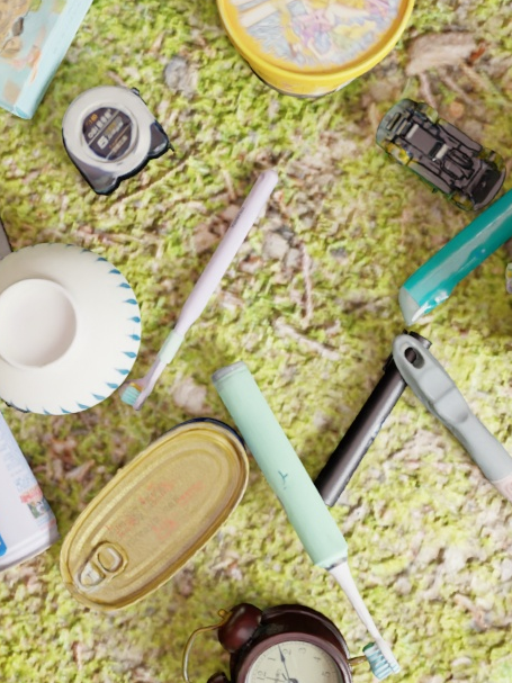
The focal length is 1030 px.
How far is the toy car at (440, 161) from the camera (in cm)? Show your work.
Opposite edges: (386, 111), (497, 195)
Real size ≈ 9.3 cm
Apparent size = √((497 − 386)² + (195 − 111)²) = 139 px
Distance = focal length × real size ÷ apparent size = 1030 × 9.3 ÷ 139 = 68.9 cm
